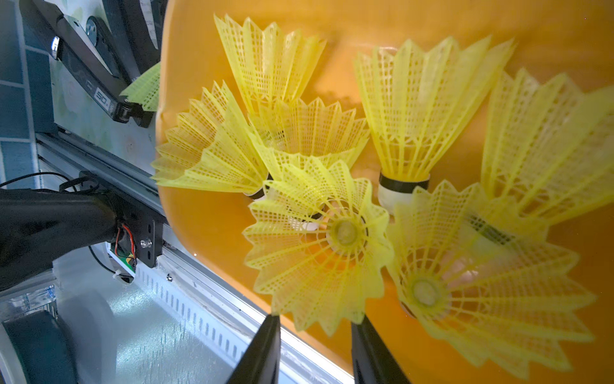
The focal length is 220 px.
Laterally, the neon yellow-green plastic shuttlecock at (548,147) lies away from the gripper tips by 8.8 centimeters to the right.
In tool coordinates, the vertical delta from the gripper's pointing axis to the neon yellow-green plastic shuttlecock at (548,147) is 6.8 centimeters up.
Only counting the approach direction, the neon yellow-green plastic shuttlecock at (548,147) is forward of the fingertip plane by 1.7 centimeters.
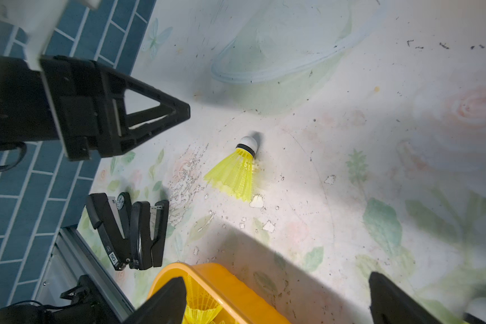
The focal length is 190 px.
Laterally, the neon yellow-green plastic shuttlecock at (202,310) lies away from the gripper tips by 7.7 centimeters to the left.
In tool coordinates, the vertical delta from the gripper's pointing axis to the neon yellow-green plastic shuttlecock at (202,310) is 13.1 centimeters down.
Only counting the approach direction, the deli stapler at (121,220) is forward of the fingertip plane by 23.9 centimeters.
